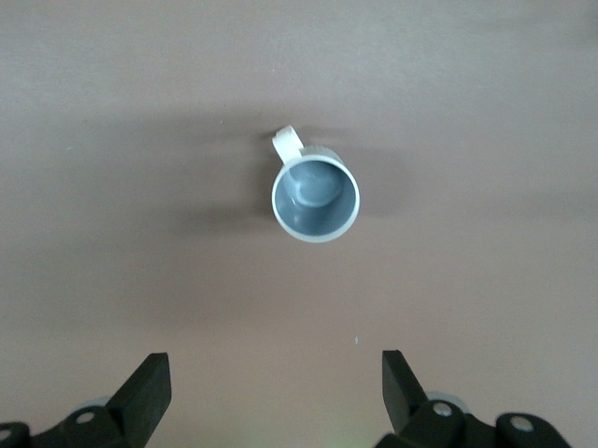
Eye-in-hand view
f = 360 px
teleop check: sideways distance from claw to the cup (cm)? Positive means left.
-2.9
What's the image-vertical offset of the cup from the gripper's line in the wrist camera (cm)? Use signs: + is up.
6.9
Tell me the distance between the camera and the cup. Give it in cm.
43.1
